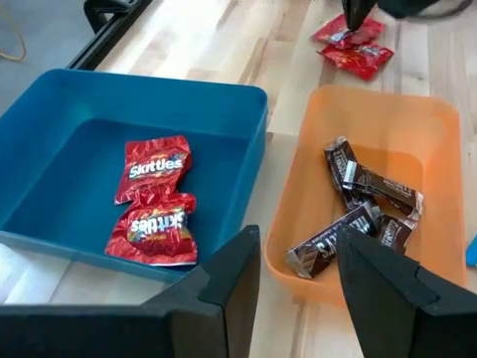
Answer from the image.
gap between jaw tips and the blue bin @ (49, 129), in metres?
approx. 0.36 m
